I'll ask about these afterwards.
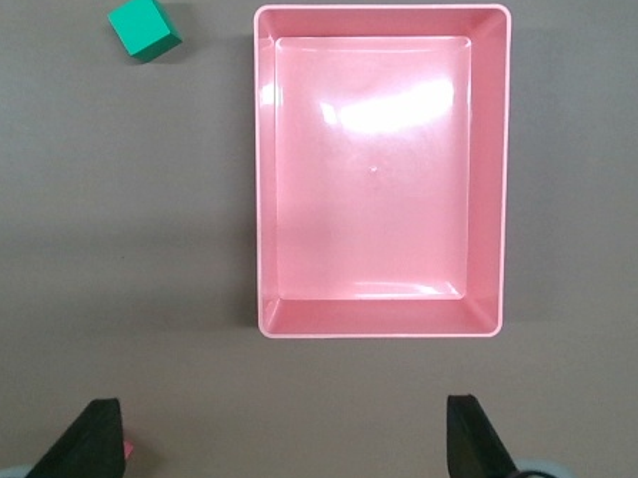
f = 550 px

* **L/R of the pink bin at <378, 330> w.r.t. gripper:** right
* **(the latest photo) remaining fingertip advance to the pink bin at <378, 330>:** 38.4 centimetres
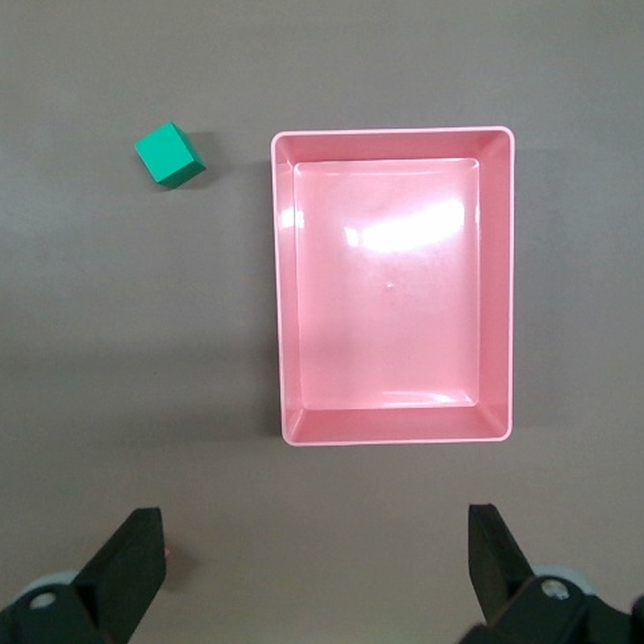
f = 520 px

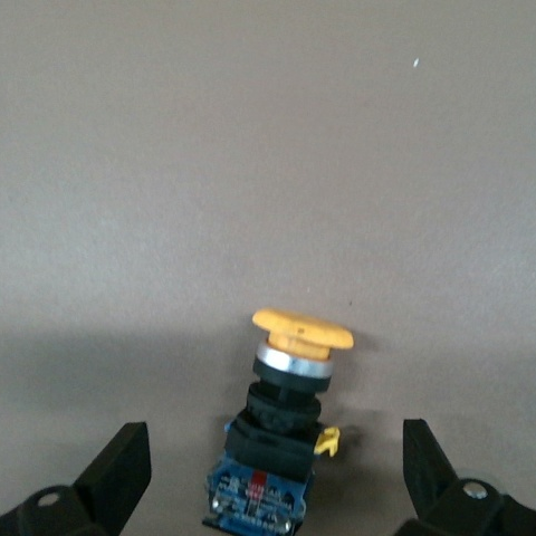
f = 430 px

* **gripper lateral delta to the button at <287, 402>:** right by 0.4 centimetres
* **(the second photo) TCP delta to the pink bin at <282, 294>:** left by 5.7 centimetres, up by 4.6 centimetres, forward by 39.1 centimetres
